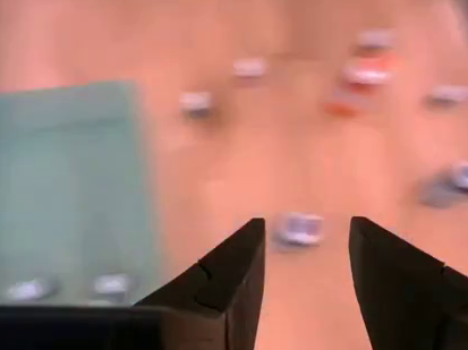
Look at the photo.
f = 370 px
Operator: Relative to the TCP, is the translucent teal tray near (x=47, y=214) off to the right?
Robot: no
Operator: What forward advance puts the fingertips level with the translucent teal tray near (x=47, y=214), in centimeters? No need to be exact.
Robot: approx. 26 cm
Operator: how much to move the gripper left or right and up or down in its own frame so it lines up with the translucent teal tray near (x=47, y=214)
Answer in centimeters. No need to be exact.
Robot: left by 26 cm; down by 13 cm
